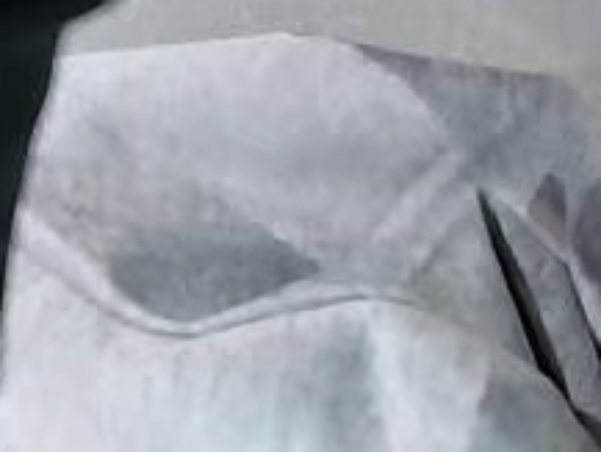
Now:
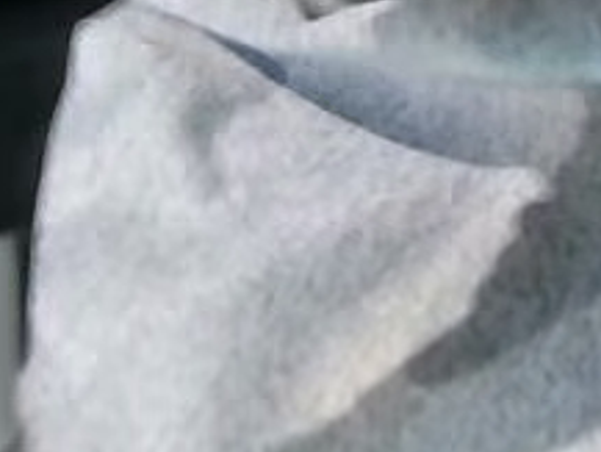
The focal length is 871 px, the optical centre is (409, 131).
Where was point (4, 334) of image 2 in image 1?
on the gripper
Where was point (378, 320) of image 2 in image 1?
out of view
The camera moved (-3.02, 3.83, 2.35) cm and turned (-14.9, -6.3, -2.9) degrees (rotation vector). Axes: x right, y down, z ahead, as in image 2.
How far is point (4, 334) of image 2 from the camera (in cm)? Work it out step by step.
Match in image 1: it moves with the camera, so can't triangulate
Estimated depth ~ 7.0 cm
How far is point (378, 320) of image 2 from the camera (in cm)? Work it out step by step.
Match in image 1: out of view, so can't triangulate
Estimated depth ~ 11.4 cm
